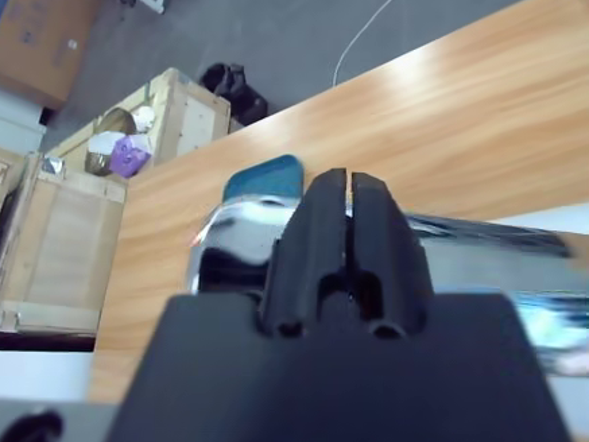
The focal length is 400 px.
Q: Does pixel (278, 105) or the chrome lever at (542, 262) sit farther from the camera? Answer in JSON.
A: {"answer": "pixel (278, 105)"}
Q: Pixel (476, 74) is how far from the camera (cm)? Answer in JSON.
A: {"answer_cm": 43.6}
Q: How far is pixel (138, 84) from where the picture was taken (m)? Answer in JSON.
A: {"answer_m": 3.207}
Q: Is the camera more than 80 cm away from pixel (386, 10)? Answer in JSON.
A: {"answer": true}
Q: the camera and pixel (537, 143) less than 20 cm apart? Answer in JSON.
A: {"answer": false}
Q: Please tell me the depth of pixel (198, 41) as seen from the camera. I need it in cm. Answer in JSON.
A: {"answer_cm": 275.2}
